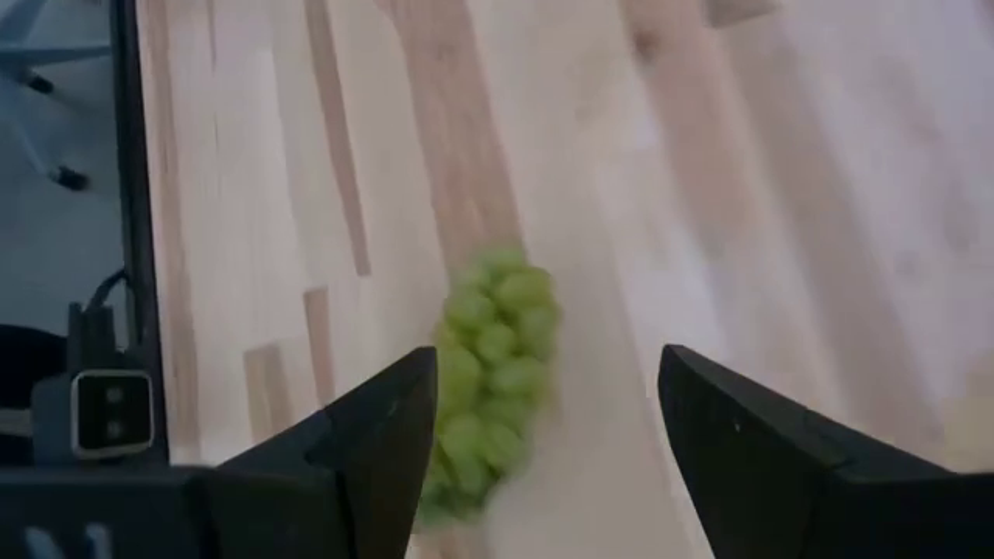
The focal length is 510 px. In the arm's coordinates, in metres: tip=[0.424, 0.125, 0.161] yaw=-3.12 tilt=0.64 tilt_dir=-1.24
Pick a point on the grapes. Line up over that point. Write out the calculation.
Grapes: at (490, 373)
Where the gripper would land: (589, 391)
Gap right in the picture ≈ -0.041 m
Gap up in the picture ≈ 0.007 m
Picture right, in the arm's axes = (cos(yaw), sin(yaw)) = (cos(-3.12), sin(-3.12)) = (-1.000, -0.022)
Picture up, in the arm's axes = (-sin(yaw), cos(yaw)) = (0.022, -1.000)
Move = gap right · picture right + gap up · picture up = -0.041 · (-1.000, -0.022) + 0.007 · (0.022, -1.000) = (0.041, -0.006) m
Target = tip + move = (0.424, 0.125) + (0.041, -0.006) = (0.465, 0.119) m
Distance to move = √(0.041² + (-0.006)²) = 0.041 m
Lined up before moving (within 0.02 m)? 0.041 ≥ 0.02, so no
